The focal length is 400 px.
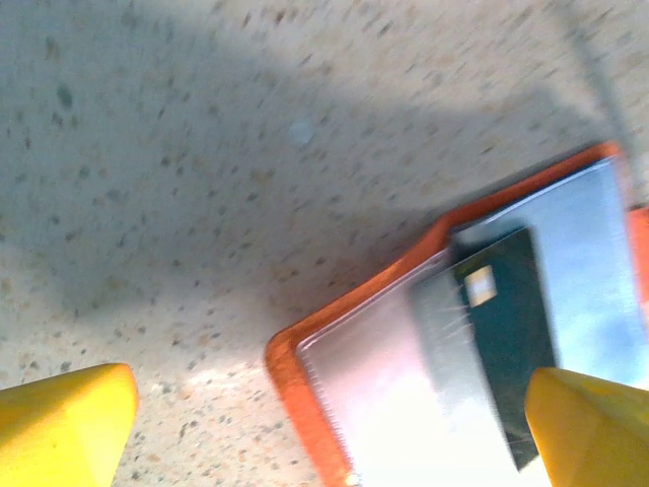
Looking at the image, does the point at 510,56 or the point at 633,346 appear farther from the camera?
the point at 633,346

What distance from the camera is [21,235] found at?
4.25 inches

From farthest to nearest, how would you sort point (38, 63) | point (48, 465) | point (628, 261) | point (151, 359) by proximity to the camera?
point (628, 261), point (151, 359), point (38, 63), point (48, 465)

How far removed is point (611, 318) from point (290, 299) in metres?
0.121

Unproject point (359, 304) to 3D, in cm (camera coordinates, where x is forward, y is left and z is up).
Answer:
(11.5, -1.0, -1.8)

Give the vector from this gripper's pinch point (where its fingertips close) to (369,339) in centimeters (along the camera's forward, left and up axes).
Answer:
(2.3, -1.2, 0.6)

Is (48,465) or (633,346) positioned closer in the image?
(48,465)

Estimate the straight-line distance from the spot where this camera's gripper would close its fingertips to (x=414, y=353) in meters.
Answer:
0.039

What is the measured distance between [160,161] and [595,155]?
0.488 ft

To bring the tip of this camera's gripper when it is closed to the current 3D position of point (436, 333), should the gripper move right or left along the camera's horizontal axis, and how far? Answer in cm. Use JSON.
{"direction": "right", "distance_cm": 3.4}

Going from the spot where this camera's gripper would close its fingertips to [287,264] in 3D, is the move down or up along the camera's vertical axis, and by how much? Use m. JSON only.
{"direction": "up", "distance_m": 0.027}

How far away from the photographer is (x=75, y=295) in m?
0.114

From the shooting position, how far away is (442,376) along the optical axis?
0.413ft

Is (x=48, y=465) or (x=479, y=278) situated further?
(x=479, y=278)

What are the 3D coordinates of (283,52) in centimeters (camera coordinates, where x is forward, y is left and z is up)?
(11.3, 1.2, 5.5)

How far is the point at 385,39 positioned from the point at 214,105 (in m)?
0.055

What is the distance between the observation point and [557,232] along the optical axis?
0.138 metres

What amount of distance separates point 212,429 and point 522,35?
0.166 m

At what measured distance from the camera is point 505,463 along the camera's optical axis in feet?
0.453

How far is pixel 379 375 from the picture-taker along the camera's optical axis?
0.119 meters

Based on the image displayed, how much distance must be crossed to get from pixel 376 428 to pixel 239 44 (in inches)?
4.77

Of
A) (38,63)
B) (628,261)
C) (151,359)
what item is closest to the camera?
(38,63)

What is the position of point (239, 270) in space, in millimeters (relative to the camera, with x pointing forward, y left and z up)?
(123, 26, -9)

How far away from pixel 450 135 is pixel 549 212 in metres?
0.045

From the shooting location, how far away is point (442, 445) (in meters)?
0.131

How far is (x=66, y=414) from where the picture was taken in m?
0.071

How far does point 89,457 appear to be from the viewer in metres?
0.077
